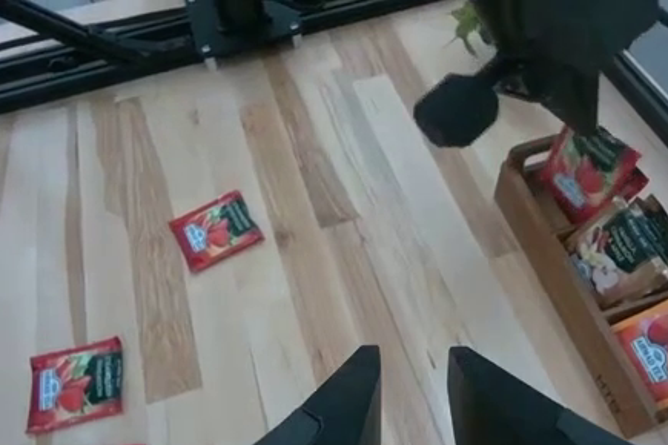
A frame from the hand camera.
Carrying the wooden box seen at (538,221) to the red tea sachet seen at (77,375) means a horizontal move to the left in the frame.
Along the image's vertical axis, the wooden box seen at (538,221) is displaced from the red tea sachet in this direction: up.
